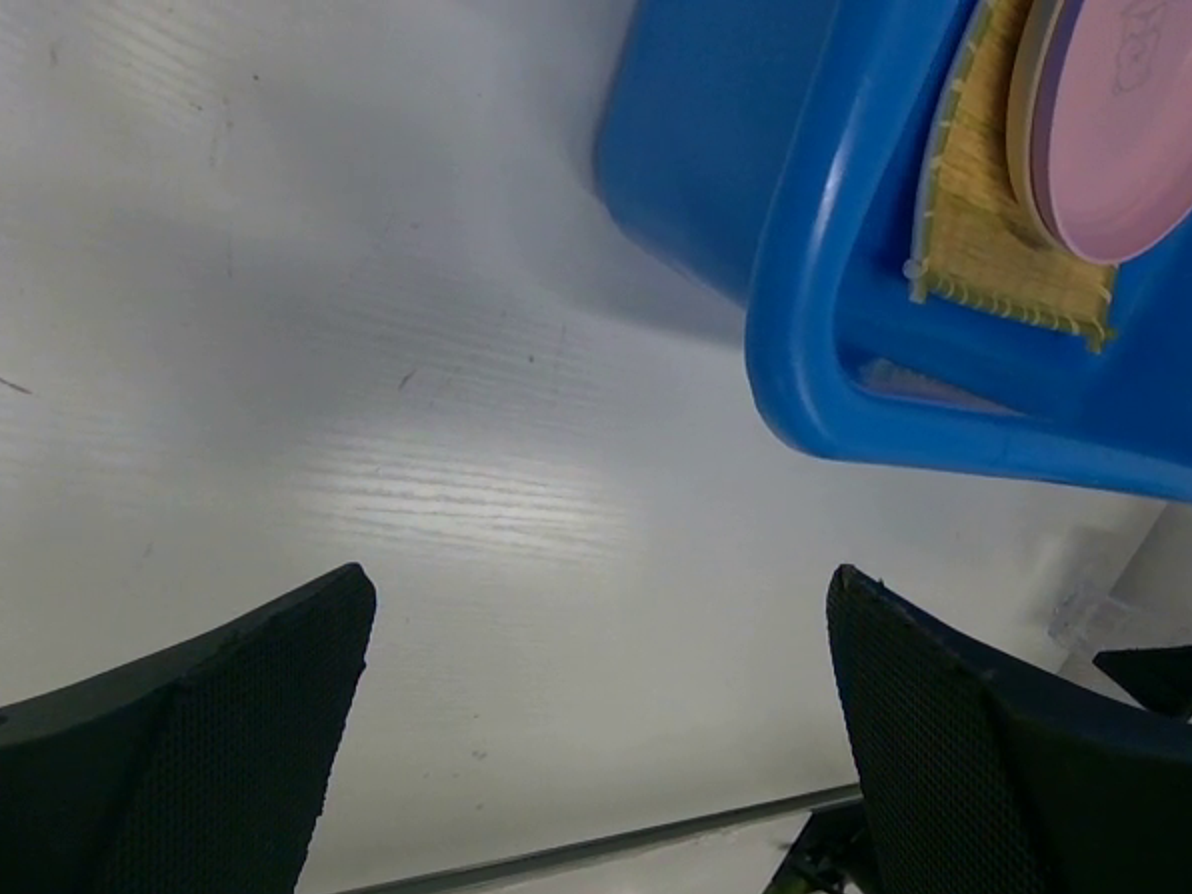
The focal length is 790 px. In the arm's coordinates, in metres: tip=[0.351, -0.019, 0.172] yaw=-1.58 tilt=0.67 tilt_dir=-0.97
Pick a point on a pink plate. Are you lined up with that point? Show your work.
Pink plate: pixel (1153, 85)
Spot straight below the gripper: (353, 338)
Offset right in the image ≈ 0.409 m
Offset up in the image ≈ 0.072 m
Image right, in the arm's axes = (cos(yaw), sin(yaw)) = (cos(-1.58), sin(-1.58)) = (-0.009, -1.000)
Image up, in the arm's axes = (-sin(yaw), cos(yaw)) = (1.000, -0.009)
Move = offset right × image right + offset up × image up = 0.409 × (-0.009, -1.000) + 0.072 × (1.000, -0.009) = (0.068, -0.410) m
Goal = tip + move = (0.351, -0.019) + (0.068, -0.410) = (0.419, -0.429) m
Length of the move = √(0.068² + (-0.410)²) = 0.416 m
Lined up (within 0.02 m)? 0.416 ≥ 0.02, so no
